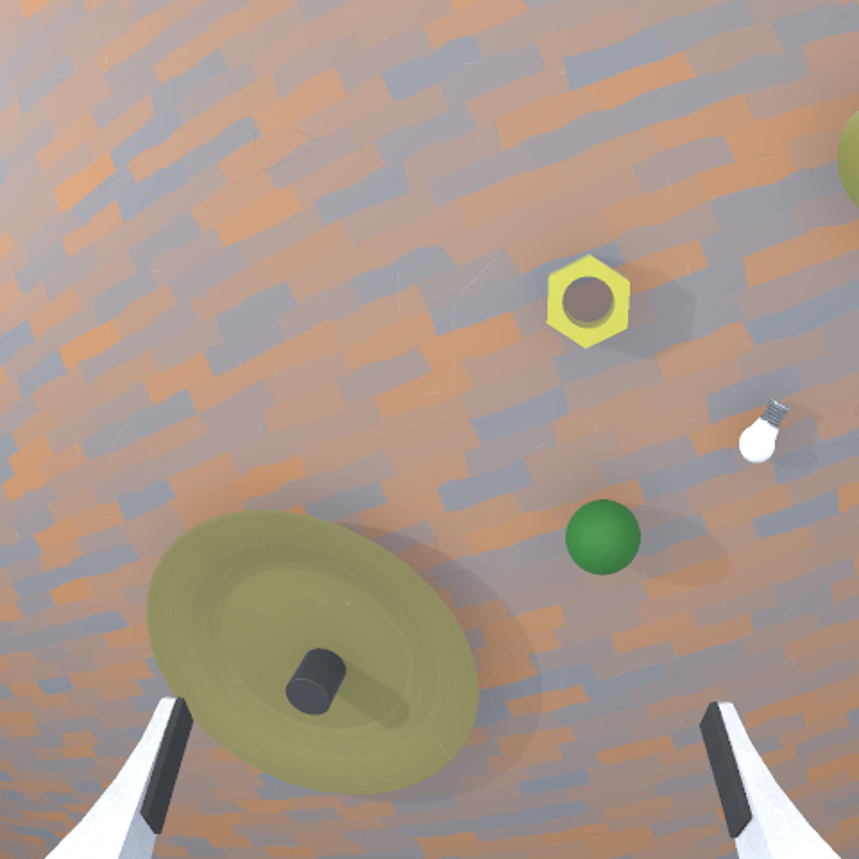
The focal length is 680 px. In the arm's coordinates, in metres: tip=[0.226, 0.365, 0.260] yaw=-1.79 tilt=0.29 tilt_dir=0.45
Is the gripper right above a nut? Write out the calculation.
Nut: at (596, 326)
Where the gripper would land: (538, 363)
Error right in the picture ~ 0.029 m
Error up in the picture ~ 0.024 m
Picture right, in the arm's axes = (cos(yaw), sin(yaw)) = (cos(-1.79), sin(-1.79)) = (-0.217, -0.976)
Picture up, in the arm's axes = (-sin(yaw), cos(yaw)) = (0.976, -0.217)
Move = error right * picture right + error up * picture up = 0.029 * (-0.217, -0.976) + 0.024 * (0.976, -0.217) = (0.017, -0.034) m
New position = tip + move = (0.226, 0.365) + (0.017, -0.034) = (0.243, 0.331) m
Distance to move = sqrt(0.017**2 + (-0.034)**2) = 0.038 m
Lined up (within 0.02 m)? 0.038 >= 0.02, so no
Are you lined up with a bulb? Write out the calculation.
Bulb: at (763, 433)
Where the gripper would land: (538, 363)
Error right in the picture ~ 0.118 m
Error up in the picture ~ -0.025 m
Picture right, in the arm's axes = (cos(yaw), sin(yaw)) = (cos(-1.79), sin(-1.79)) = (-0.217, -0.976)
Picture up, in the arm's axes = (-sin(yaw), cos(yaw)) = (0.976, -0.217)
Move = error right * picture right + error up * picture up = 0.118 * (-0.217, -0.976) + (-0.025) * (0.976, -0.217) = (-0.050, -0.110) m
New position = tip + move = (0.226, 0.365) + (-0.050, -0.110) = (0.176, 0.255) m
Distance to move = sqrt((-0.050)**2 + (-0.110)**2) = 0.121 m
Lined up (within 0.02 m)? 0.121 >= 0.02, so no
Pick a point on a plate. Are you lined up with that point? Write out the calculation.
Plate: at (292, 605)
Where the gripper would land: (538, 363)
Error right in the picture ~ -0.144 m
Error up in the picture ~ -0.162 m
Picture right, in the arm's axes = (cos(yaw), sin(yaw)) = (cos(-1.79), sin(-1.79)) = (-0.217, -0.976)
Picture up, in the arm's axes = (-sin(yaw), cos(yaw)) = (0.976, -0.217)
Move = error right * picture right + error up * picture up = -0.144 * (-0.217, -0.976) + (-0.162) * (0.976, -0.217) = (-0.127, 0.176) m
New position = tip + move = (0.226, 0.365) + (-0.127, 0.176) = (0.099, 0.541) m
Distance to move = sqrt((-0.127)**2 + 0.176**2) = 0.217 m
Lined up (within 0.02 m)? 0.217 >= 0.02, so no
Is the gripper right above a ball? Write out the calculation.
Ball: at (602, 537)
Where the gripper would land: (538, 363)
Error right in the picture ~ 0.039 m
Error up in the picture ~ -0.077 m
Picture right, in the arm's axes = (cos(yaw), sin(yaw)) = (cos(-1.79), sin(-1.79)) = (-0.217, -0.976)
Picture up, in the arm's axes = (-sin(yaw), cos(yaw)) = (0.976, -0.217)
Move = error right * picture right + error up * picture up = 0.039 * (-0.217, -0.976) + (-0.077) * (0.976, -0.217) = (-0.084, -0.021) m
New position = tip + move = (0.226, 0.365) + (-0.084, -0.021) = (0.142, 0.344) m
Distance to move = sqrt((-0.084)**2 + (-0.021)**2) = 0.087 m
Lined up (within 0.02 m)? 0.087 >= 0.02, so no
